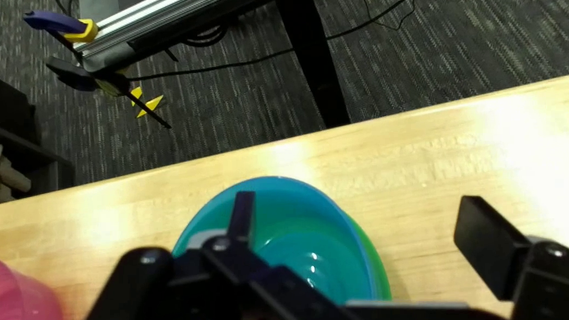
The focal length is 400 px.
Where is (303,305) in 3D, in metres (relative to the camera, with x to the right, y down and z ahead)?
(0.004, 0.031, 0.084)

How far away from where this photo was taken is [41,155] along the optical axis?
1.442 m

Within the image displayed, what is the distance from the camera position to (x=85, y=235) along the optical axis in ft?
0.993

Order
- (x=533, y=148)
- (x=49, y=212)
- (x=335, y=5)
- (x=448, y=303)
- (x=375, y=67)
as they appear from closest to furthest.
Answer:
(x=448, y=303), (x=533, y=148), (x=49, y=212), (x=375, y=67), (x=335, y=5)

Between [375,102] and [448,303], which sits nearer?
[448,303]

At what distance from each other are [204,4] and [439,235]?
39.6 centimetres

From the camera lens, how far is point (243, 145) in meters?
1.398

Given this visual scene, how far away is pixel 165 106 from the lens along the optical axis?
1577 millimetres

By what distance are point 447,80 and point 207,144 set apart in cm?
83.7

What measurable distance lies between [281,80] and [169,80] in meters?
0.479

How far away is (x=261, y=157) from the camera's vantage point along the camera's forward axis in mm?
283

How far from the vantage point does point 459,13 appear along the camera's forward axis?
1363 mm

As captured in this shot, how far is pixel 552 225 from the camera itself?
0.216 m

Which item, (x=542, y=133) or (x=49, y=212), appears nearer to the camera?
(x=542, y=133)

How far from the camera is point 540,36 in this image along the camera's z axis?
4.107ft

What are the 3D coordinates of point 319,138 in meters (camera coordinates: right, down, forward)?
(0.024, -0.015, 0.276)

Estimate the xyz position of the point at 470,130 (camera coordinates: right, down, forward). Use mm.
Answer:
(115, -18, 248)

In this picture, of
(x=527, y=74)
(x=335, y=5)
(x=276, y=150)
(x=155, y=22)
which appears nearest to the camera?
(x=276, y=150)

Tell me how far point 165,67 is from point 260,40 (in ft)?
1.343

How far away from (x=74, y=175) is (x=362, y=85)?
3.785 ft

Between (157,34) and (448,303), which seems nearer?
(448,303)

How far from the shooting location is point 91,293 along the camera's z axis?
283 millimetres

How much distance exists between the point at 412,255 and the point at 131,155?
146.0cm
